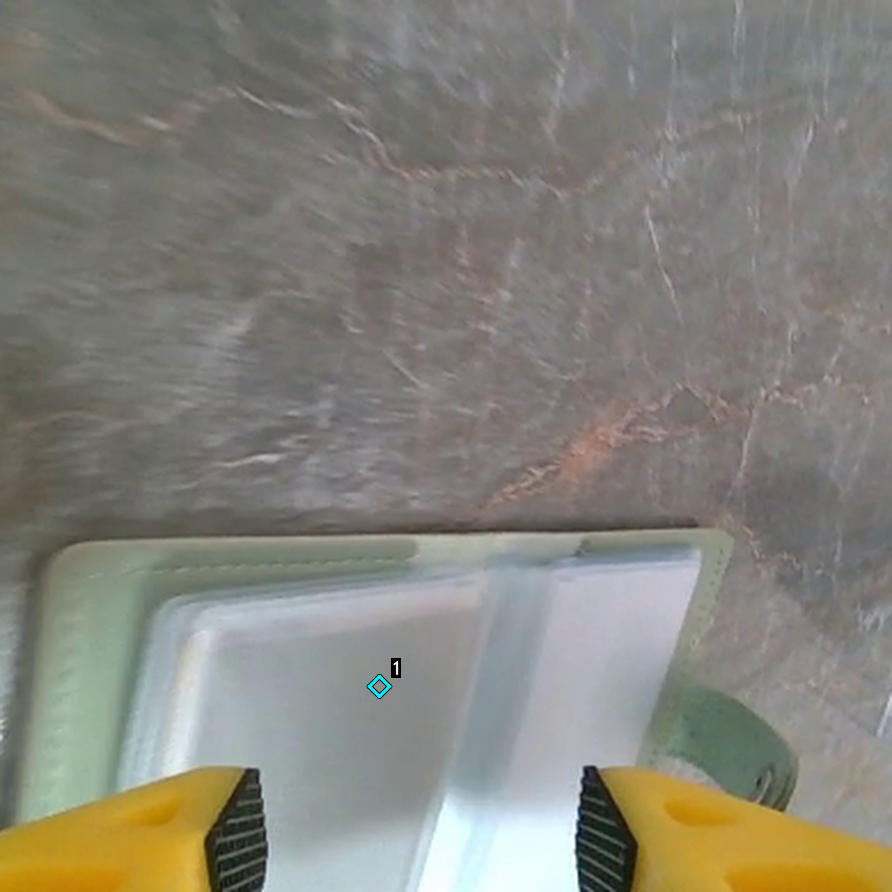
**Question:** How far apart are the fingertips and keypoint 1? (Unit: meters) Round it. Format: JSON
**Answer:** {"estimate_m": 0.05}

